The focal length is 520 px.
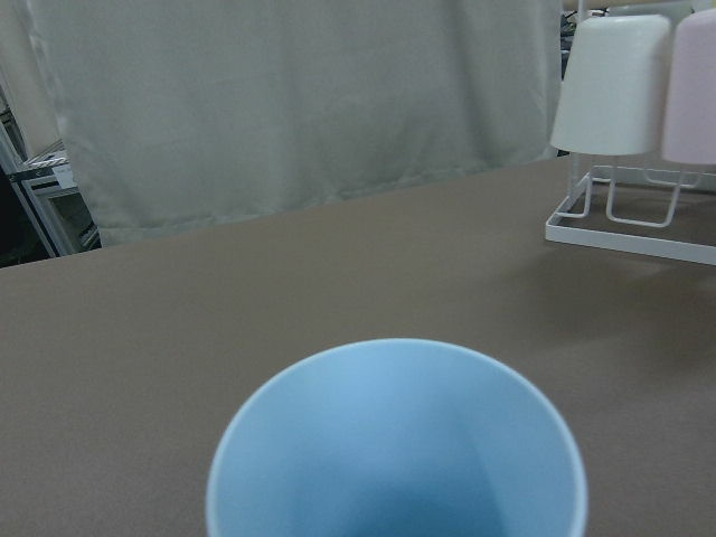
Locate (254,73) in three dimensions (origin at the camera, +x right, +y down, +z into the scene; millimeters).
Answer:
(-210, -401, 1053)

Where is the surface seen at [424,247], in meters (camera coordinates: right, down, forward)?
(0.058, -0.021, 0.457)

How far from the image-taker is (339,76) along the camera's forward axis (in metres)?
1.07

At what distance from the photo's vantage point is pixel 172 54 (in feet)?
3.36

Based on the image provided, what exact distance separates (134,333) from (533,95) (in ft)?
3.14

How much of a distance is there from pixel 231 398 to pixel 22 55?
1.22 metres

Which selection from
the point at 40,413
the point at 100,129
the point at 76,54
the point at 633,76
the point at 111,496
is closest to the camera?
the point at 111,496

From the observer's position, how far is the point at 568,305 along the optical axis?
13.93 inches

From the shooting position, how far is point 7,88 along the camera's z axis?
117.7cm

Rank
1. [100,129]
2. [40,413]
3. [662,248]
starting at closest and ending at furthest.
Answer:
1. [40,413]
2. [662,248]
3. [100,129]

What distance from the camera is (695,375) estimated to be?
283 millimetres

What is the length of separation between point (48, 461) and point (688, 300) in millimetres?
413

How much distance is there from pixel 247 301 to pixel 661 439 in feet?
1.00

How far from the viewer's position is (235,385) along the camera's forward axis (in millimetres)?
343

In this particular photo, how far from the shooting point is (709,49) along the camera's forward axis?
0.29 meters

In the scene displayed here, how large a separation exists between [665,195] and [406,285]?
0.829 feet

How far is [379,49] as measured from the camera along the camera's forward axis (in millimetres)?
1056

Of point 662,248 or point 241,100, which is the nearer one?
point 662,248

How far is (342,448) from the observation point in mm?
157

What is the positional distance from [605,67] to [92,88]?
3.341 ft

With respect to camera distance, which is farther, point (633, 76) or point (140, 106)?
point (140, 106)

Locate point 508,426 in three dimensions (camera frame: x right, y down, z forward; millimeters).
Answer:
(40, 41, 139)

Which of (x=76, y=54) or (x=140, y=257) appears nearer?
(x=140, y=257)
